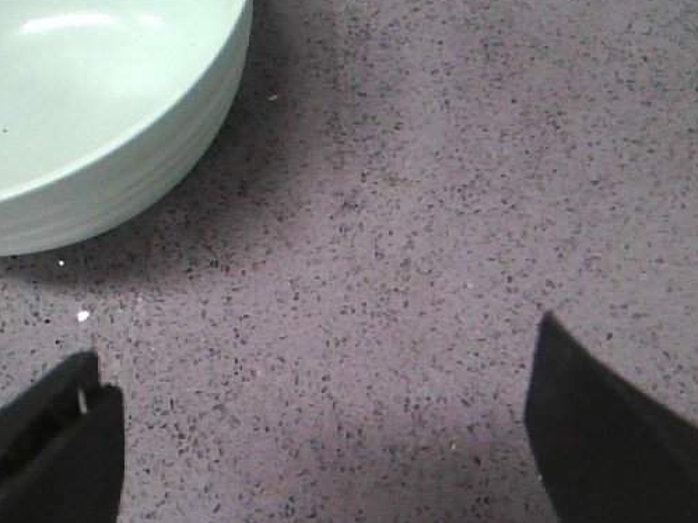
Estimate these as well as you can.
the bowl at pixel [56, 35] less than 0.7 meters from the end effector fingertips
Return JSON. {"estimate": true}
